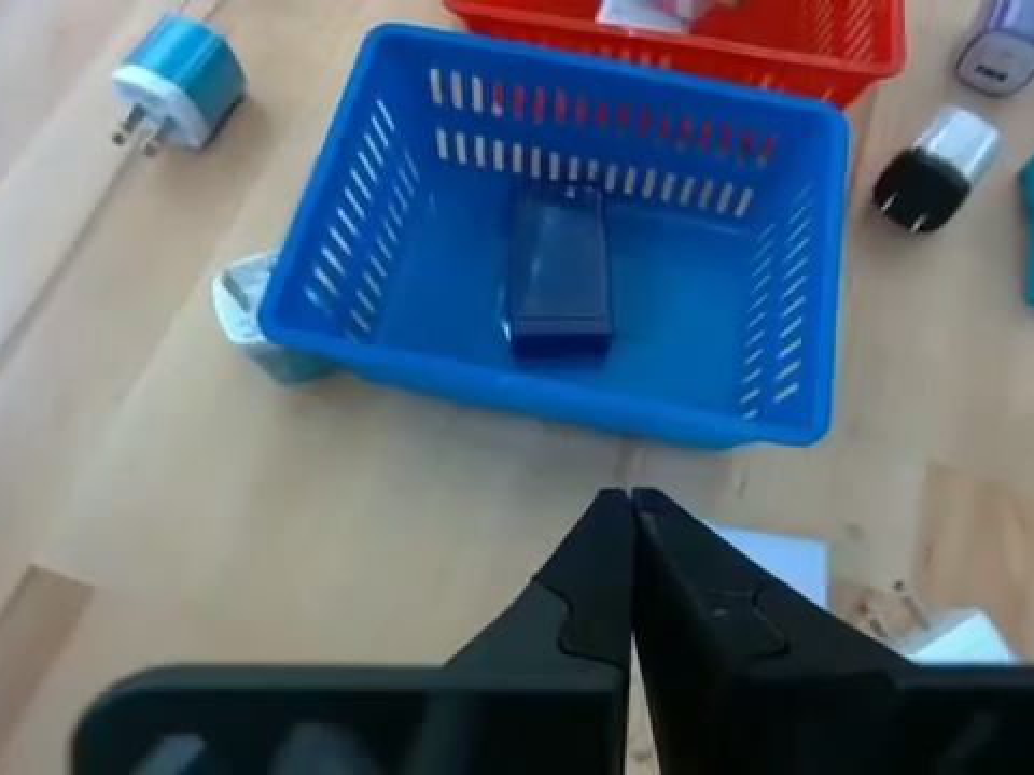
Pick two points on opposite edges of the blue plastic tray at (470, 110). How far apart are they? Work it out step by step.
Actual size: about 15.2 cm
Edges: (310, 185), (836, 290)
Apparent size = sqrt((836 - 310)^2 + (290 - 185)^2) = 536 px
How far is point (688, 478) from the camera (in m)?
0.233
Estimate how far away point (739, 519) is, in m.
0.229
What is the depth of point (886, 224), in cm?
27.0
